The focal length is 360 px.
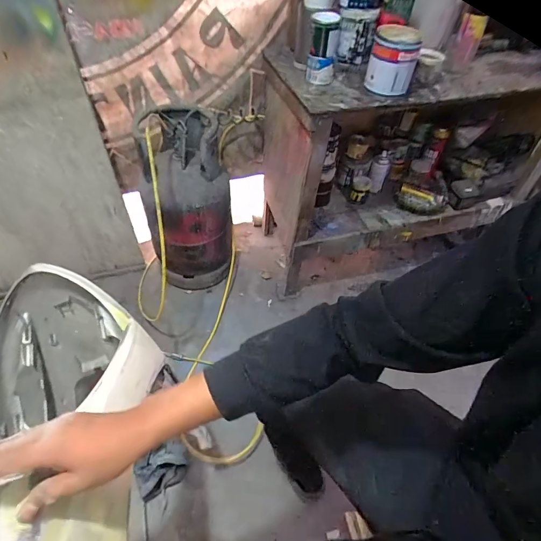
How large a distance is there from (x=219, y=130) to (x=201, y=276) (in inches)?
20.54

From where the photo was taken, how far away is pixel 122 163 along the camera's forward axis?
1273 mm

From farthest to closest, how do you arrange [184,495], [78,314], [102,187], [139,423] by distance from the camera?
[102,187], [184,495], [78,314], [139,423]

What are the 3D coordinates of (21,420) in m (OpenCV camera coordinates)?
(-0.519, 0.312, 0.757)

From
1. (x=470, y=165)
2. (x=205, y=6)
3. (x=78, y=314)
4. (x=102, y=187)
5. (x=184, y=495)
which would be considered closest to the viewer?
(x=78, y=314)

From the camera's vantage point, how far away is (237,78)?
1.185 m

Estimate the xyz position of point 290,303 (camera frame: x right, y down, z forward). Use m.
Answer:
(0.076, 0.128, 1.404)

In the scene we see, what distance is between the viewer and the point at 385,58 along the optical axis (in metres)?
0.882

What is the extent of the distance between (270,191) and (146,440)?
1137mm

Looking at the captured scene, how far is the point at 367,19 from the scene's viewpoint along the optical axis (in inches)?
41.30

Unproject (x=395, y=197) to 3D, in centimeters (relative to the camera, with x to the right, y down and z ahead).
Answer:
(46.1, -27.1, 134.0)

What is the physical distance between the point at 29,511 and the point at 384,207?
4.101 feet

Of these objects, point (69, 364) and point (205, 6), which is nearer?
point (69, 364)

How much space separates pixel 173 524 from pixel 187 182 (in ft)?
2.955

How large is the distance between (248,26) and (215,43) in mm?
117

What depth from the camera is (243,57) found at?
1151mm

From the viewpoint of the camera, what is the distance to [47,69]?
94.8cm

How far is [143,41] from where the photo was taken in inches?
41.24

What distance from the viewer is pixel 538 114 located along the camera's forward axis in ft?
4.407

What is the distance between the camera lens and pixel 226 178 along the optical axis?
1.149 metres

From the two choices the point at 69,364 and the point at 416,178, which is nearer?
the point at 69,364

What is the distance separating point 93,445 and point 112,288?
110.4cm

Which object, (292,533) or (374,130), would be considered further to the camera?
(374,130)
